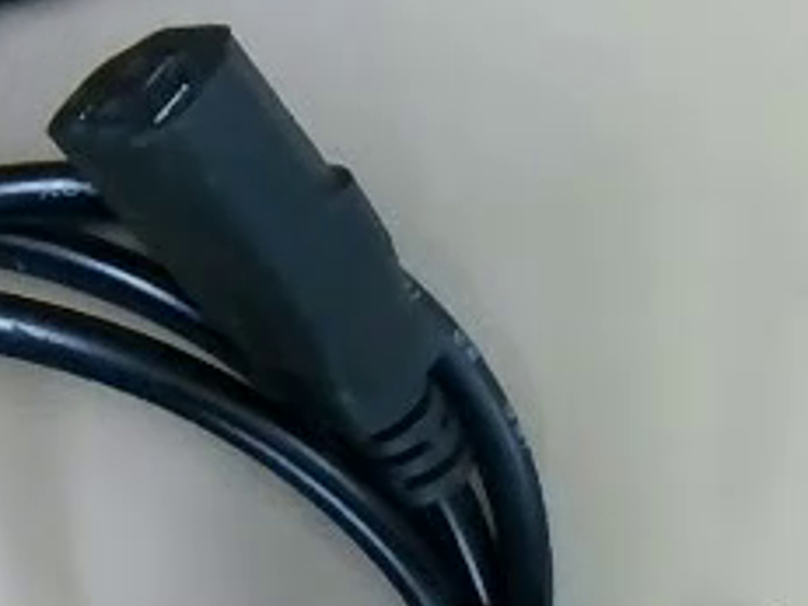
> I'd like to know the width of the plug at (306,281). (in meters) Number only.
0.020
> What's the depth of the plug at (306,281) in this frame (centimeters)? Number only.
12.1
